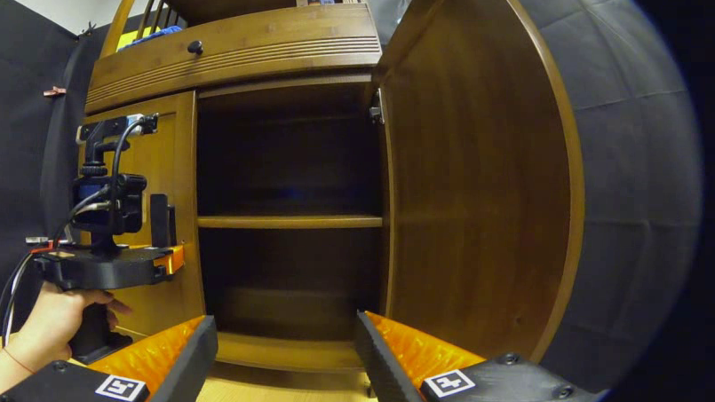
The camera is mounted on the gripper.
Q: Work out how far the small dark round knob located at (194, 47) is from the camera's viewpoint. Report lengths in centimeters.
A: about 32.0 centimeters
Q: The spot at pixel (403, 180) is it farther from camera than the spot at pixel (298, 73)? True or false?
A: false
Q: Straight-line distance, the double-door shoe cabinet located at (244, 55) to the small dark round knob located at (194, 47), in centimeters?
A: about 8.4 centimeters
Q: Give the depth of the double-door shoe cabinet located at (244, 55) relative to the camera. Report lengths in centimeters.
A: about 34.6 centimeters
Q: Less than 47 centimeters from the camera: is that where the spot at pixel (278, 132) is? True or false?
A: false
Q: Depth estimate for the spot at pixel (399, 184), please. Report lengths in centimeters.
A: about 31.8 centimeters
